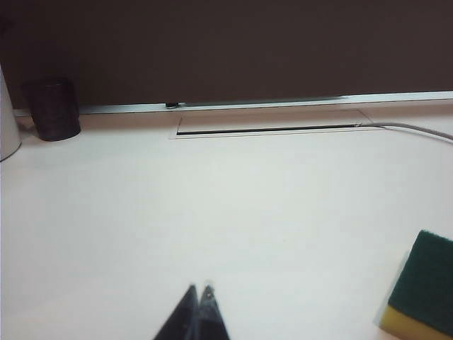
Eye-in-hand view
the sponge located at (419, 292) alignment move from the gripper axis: right by 15.2cm, then down by 12.3cm
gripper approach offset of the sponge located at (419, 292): 10.8cm
